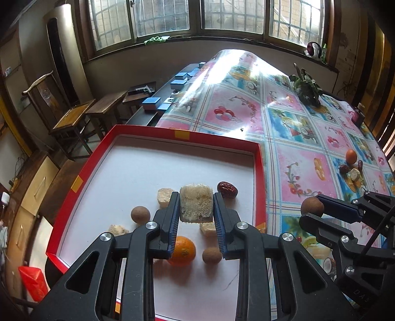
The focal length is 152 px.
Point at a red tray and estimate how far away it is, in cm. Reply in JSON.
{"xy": [259, 173], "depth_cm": 19.9}
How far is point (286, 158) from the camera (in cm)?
24.3
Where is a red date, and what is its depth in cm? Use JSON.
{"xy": [227, 189], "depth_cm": 18.6}
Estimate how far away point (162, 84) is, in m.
1.338
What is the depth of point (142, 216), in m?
0.158
